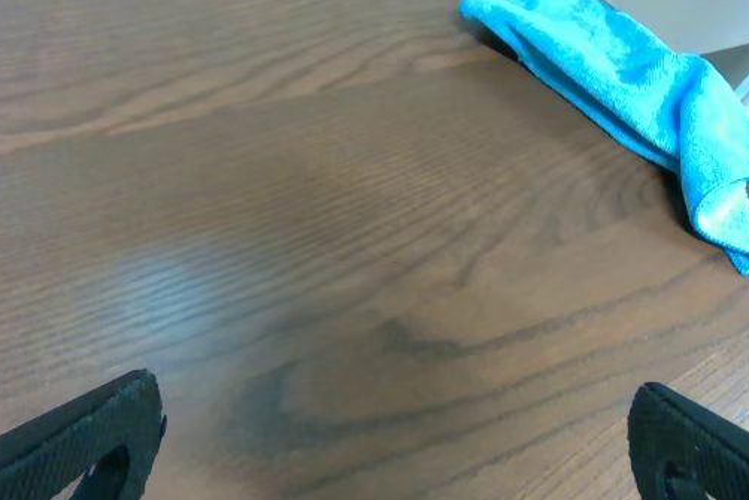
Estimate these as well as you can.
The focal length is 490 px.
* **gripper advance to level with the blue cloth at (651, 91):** 31 cm
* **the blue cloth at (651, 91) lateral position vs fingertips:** 20 cm to the right
